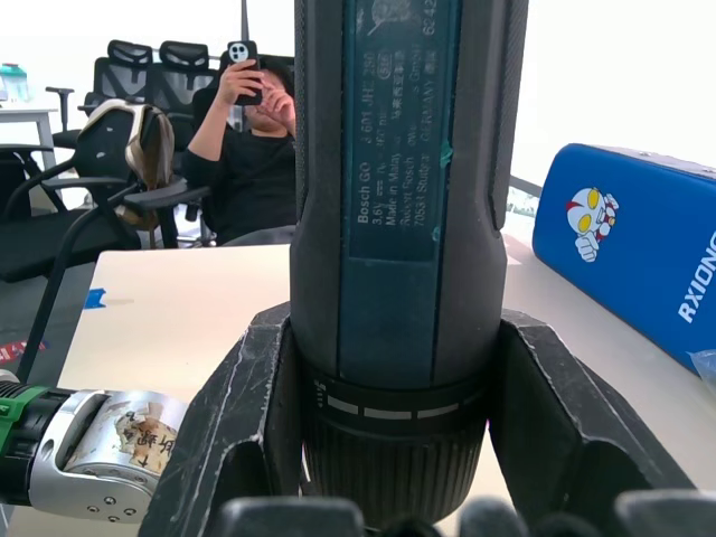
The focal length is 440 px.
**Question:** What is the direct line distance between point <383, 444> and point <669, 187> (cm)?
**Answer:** 56.0 cm

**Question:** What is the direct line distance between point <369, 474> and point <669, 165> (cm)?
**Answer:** 58.6 cm

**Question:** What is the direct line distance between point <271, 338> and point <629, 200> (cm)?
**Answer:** 59.7 cm

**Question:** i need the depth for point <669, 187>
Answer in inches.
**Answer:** 19.6 in

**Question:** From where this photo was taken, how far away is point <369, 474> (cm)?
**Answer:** 7.7 cm

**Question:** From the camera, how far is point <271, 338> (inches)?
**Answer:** 2.9 in

